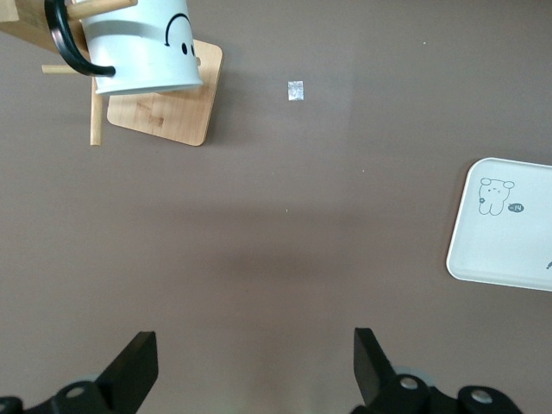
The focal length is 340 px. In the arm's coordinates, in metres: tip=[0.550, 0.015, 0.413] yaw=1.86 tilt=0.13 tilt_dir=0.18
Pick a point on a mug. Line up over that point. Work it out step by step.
Mug: at (141, 43)
Spot straight below the gripper: (276, 194)
Error right in the image ≈ -0.097 m
Error up in the image ≈ 0.170 m
Image right, in the arm's axes = (cos(yaw), sin(yaw)) = (cos(1.86), sin(1.86)) = (-0.285, 0.958)
Image up, in the arm's axes = (-sin(yaw), cos(yaw)) = (-0.958, -0.285)
Move = error right * image right + error up * image up = -0.097 * (-0.285, 0.958) + 0.170 * (-0.958, -0.285) = (-0.135, -0.141) m
New position = tip + move = (0.550, 0.015) + (-0.135, -0.141) = (0.415, -0.126) m
Distance to move = sqrt((-0.135)^2 + (-0.141)^2) = 0.195 m
Already lined up (within 0.02 m)? 0.195 >= 0.02, so no
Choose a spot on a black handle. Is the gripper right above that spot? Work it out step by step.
Black handle: at (72, 58)
Spot straight below the gripper: (276, 194)
Error right in the image ≈ -0.137 m
Error up in the image ≈ 0.154 m
Image right, in the arm's axes = (cos(yaw), sin(yaw)) = (cos(1.86), sin(1.86)) = (-0.285, 0.958)
Image up, in the arm's axes = (-sin(yaw), cos(yaw)) = (-0.958, -0.285)
Move = error right * image right + error up * image up = -0.137 * (-0.285, 0.958) + 0.154 * (-0.958, -0.285) = (-0.108, -0.175) m
New position = tip + move = (0.550, 0.015) + (-0.108, -0.175) = (0.442, -0.160) m
Distance to move = sqrt((-0.108)^2 + (-0.175)^2) = 0.206 m
Lined up (within 0.02 m)? 0.206 >= 0.02, so no
